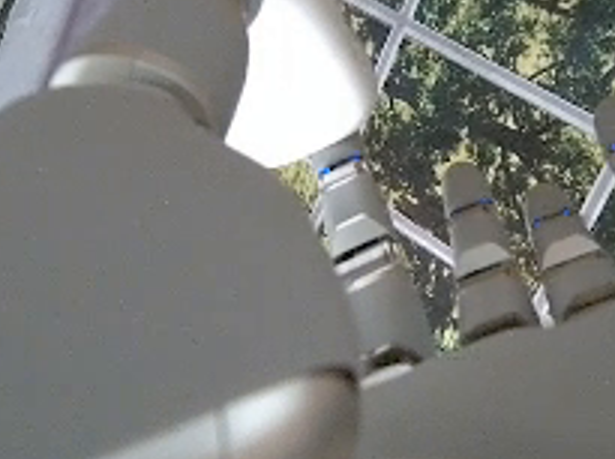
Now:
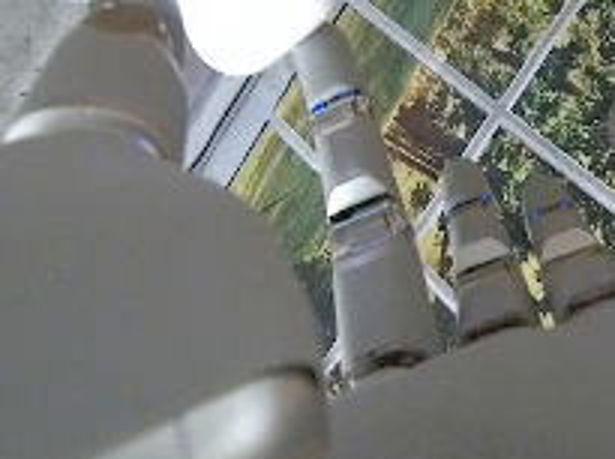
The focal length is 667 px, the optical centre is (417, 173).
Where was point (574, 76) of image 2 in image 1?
out of view
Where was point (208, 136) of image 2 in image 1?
hidden
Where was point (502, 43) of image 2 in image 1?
out of view
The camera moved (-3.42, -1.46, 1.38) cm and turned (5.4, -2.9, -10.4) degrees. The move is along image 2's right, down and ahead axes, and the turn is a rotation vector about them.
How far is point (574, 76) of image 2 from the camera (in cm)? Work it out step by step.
Match in image 1: out of view, so can't triangulate
Estimated depth: about 50.9 cm
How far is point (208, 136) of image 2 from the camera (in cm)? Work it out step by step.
Match in image 1: hidden, so can't triangulate
Estimated depth: about 67.8 cm
